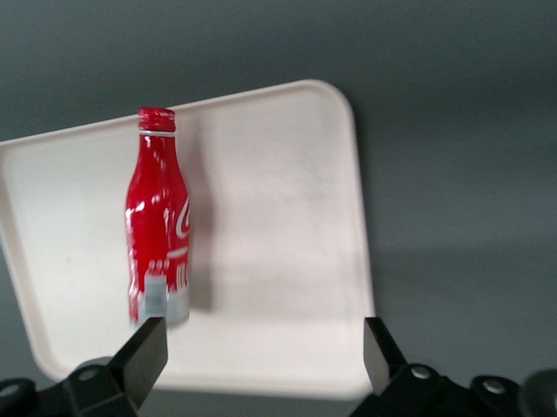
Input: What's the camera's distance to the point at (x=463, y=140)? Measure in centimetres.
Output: 25.6 centimetres
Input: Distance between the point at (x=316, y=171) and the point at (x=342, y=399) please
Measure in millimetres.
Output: 213 millimetres
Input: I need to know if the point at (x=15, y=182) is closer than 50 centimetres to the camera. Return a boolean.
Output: True
